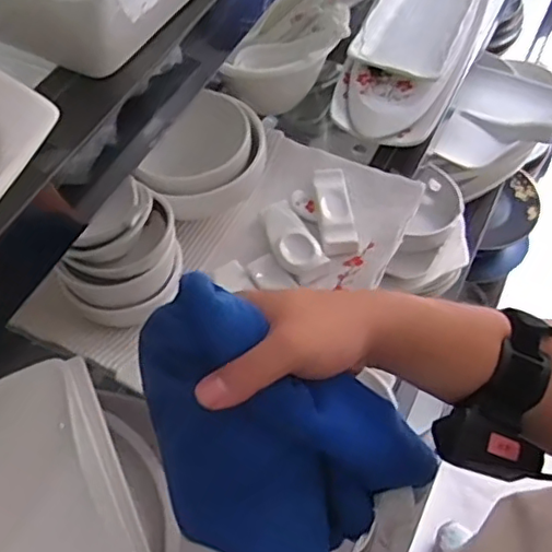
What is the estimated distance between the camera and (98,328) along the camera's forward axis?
0.596 m

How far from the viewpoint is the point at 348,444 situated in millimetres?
397

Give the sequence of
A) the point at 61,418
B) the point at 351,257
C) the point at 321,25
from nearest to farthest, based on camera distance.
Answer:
the point at 61,418
the point at 351,257
the point at 321,25

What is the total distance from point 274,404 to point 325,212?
306mm

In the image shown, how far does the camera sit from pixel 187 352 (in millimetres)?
382

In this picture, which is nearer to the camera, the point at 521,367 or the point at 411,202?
the point at 521,367

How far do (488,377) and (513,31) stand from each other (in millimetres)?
1146

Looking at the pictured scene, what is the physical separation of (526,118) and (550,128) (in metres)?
0.083

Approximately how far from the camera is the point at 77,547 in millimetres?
473

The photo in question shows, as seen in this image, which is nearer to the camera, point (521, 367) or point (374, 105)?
point (521, 367)

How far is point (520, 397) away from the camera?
43.0cm

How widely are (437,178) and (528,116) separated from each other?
27.4cm

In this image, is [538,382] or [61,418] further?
[61,418]

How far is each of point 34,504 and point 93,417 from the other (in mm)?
76

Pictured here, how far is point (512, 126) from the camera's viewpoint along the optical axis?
1.070m

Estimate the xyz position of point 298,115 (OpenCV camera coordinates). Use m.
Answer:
(0.040, -0.286, 1.156)

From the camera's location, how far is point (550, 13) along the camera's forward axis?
65.66 inches

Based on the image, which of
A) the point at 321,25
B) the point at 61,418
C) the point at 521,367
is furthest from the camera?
the point at 321,25

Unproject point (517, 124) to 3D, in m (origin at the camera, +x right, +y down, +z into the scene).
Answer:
(0.395, -0.250, 1.070)

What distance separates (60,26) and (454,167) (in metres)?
0.855

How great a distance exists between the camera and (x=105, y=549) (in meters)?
0.465

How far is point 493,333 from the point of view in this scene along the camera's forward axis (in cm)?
42.4

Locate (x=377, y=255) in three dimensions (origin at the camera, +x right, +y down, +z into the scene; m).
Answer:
(0.099, -0.021, 0.644)
